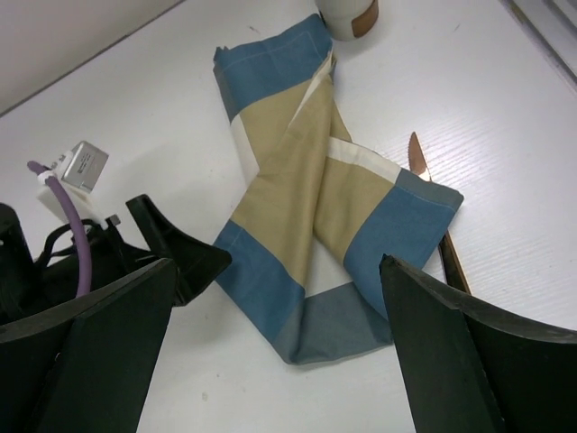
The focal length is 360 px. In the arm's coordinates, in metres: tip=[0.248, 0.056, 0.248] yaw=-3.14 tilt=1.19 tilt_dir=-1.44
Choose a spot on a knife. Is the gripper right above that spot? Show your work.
Knife: at (452, 266)
Going straight down, the gripper lands at: (357, 300)
Offset right in the image ~ 0.090 m
Offset up in the image ~ 0.028 m
Image right, in the arm's axes = (cos(yaw), sin(yaw)) = (cos(-3.14), sin(-3.14)) = (-1.000, -0.002)
Image up, in the arm's axes = (-sin(yaw), cos(yaw)) = (0.002, -1.000)
Move = offset right * image right + offset up * image up = 0.090 * (-1.000, -0.002) + 0.028 * (0.002, -1.000) = (-0.090, -0.028) m
New position = tip + move = (0.248, 0.056) + (-0.090, -0.028) = (0.158, 0.028) m
Length of the move = sqrt((-0.090)**2 + (-0.028)**2) = 0.094 m
Lined up (within 0.02 m)? 0.094 >= 0.02, so no
